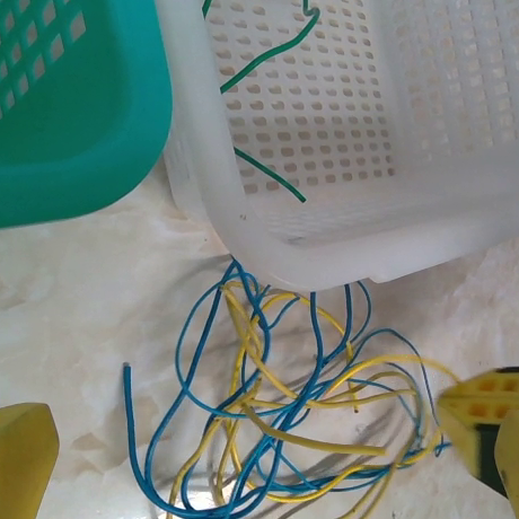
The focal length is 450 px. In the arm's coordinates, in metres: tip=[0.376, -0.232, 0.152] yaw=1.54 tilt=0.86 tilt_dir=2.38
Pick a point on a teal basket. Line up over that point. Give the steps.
Teal basket: at (46, 86)
Going straight down, the gripper lands at: (94, 376)
Offset right in the image ≈ -0.039 m
Offset up in the image ≈ 0.096 m
Image right, in the arm's axes = (cos(yaw), sin(yaw)) = (cos(1.54), sin(1.54)) = (0.031, 1.000)
Image up, in the arm's axes = (-sin(yaw), cos(yaw)) = (-1.000, 0.031)
Move = offset right × image right + offset up × image up = -0.039 × (0.031, 1.000) + 0.096 × (-1.000, 0.031) = (-0.097, -0.036) m
New position = tip + move = (0.376, -0.232) + (-0.097, -0.036) = (0.279, -0.268) m
Length of the move = √((-0.097)² + (-0.036)²) = 0.103 m
Lined up to begin with (within 0.02 m)? 0.103 ≥ 0.02, so no
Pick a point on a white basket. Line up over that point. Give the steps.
White basket: at (418, 117)
Going straight down, the gripper lands at: (94, 376)
Offset right in the image ≈ 0.207 m
Offset up in the image ≈ 0.174 m
Image right, in the arm's axes = (cos(yaw), sin(yaw)) = (cos(1.54), sin(1.54)) = (0.031, 1.000)
Image up, in the arm's axes = (-sin(yaw), cos(yaw)) = (-1.000, 0.031)
Move = offset right × image right + offset up × image up = 0.207 × (0.031, 1.000) + 0.174 × (-1.000, 0.031) = (-0.168, 0.212) m
New position = tip + move = (0.376, -0.232) + (-0.168, 0.212) = (0.208, -0.020) m
Length of the move = √((-0.168)² + 0.212²) = 0.270 m
Lined up to begin with (within 0.02 m)? 0.270 ≥ 0.02, so no
